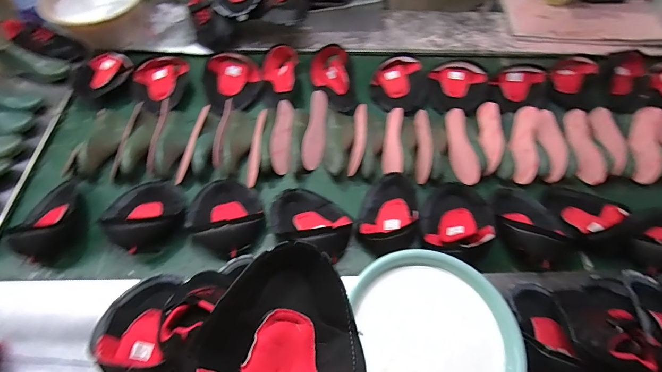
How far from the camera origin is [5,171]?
2.639 ft

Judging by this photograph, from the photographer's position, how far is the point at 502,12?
123.5 centimetres

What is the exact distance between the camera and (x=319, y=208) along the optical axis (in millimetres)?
838

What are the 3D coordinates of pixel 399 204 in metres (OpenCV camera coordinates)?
(0.169, 0.047, 0.824)

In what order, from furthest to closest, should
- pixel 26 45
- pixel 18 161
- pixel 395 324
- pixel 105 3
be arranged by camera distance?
pixel 105 3 > pixel 26 45 > pixel 18 161 > pixel 395 324

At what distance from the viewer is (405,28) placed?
1.19 meters

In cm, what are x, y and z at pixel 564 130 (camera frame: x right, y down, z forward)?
(66.3, -15.8, 94.5)

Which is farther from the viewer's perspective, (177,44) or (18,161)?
(177,44)

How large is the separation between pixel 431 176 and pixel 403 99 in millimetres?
310

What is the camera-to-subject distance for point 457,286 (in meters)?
0.64

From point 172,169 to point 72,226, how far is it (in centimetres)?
25.1

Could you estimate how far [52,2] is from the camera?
1.04m

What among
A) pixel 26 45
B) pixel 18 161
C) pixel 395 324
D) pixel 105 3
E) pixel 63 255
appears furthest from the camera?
pixel 105 3

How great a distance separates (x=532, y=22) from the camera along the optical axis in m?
1.20

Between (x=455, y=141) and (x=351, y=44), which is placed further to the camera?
(x=351, y=44)

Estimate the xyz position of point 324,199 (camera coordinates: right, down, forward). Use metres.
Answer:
(-0.016, 0.034, 0.857)

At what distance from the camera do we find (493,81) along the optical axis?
1.07m

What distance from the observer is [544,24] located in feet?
3.90

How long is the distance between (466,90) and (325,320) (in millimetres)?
895

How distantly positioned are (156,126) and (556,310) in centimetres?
100.9

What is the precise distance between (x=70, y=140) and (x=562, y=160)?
4.310 feet

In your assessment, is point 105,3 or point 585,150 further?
point 105,3

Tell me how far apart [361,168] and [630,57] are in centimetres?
92.9
